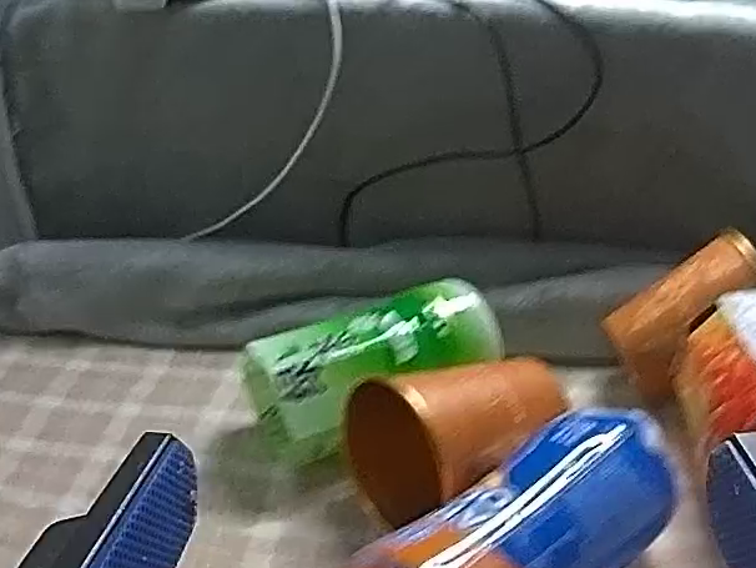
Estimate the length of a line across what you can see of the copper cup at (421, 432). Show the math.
Physical size ≈ 9.9 cm
Opposite edges: (351, 474), (542, 362)
Size in pixels = √((542 - 351)² + (474 - 362)²) = 221 px
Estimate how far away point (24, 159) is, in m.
0.455
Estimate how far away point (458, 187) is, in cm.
45.4
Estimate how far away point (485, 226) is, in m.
0.461
